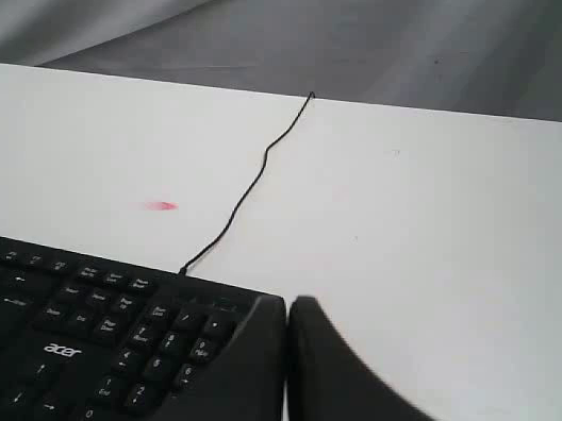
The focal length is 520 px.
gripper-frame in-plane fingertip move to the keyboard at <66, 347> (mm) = 120 left, 100 down
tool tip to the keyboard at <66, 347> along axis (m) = 0.152
